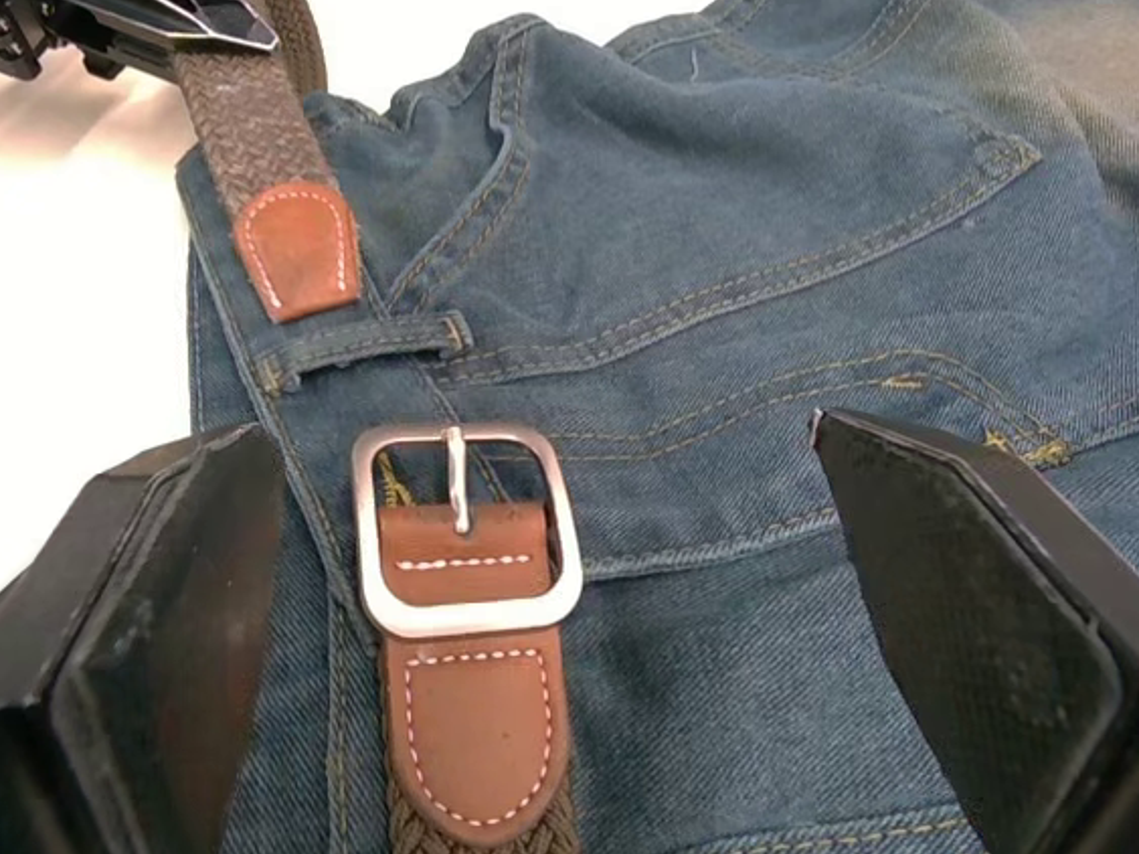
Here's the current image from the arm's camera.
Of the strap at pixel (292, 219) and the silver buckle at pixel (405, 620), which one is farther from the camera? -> That would be the strap.
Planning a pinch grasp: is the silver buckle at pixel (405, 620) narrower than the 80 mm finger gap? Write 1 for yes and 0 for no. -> 1
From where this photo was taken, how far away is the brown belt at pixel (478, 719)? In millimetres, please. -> It's roughly 122 mm from the lens.
